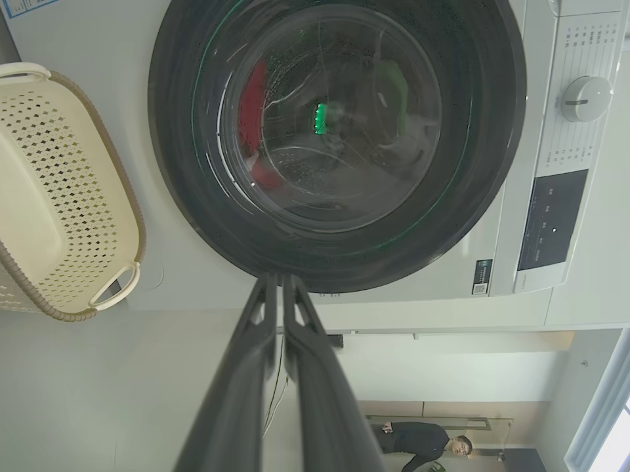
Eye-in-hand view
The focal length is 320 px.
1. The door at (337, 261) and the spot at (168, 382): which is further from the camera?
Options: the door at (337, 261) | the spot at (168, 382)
the spot at (168, 382)
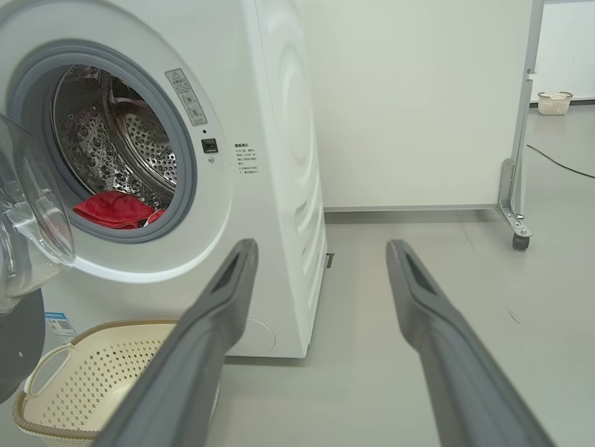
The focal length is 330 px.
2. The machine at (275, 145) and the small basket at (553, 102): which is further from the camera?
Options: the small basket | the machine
the small basket
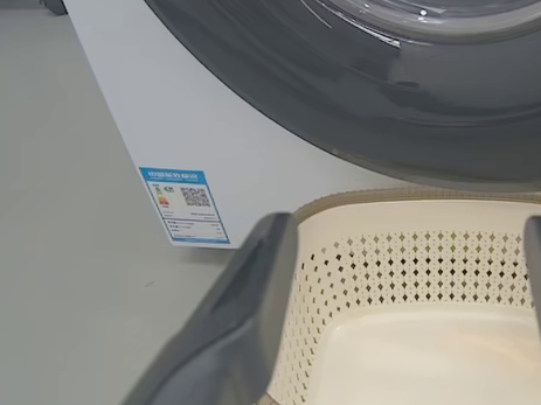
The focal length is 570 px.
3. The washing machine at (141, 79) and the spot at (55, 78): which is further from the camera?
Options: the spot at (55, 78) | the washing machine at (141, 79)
the spot at (55, 78)
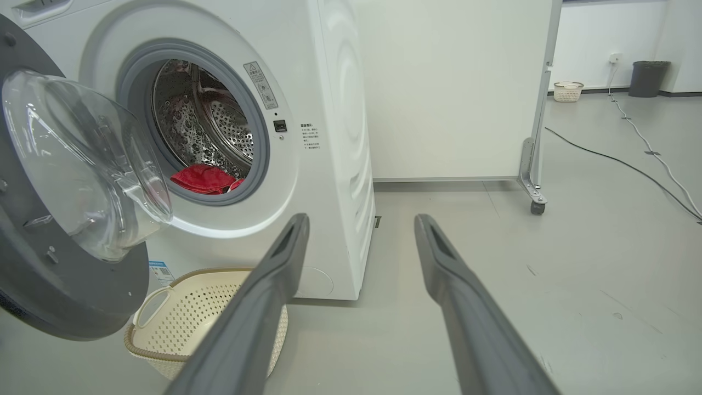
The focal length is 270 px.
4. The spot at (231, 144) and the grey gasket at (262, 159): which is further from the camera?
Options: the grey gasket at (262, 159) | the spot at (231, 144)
the spot at (231, 144)
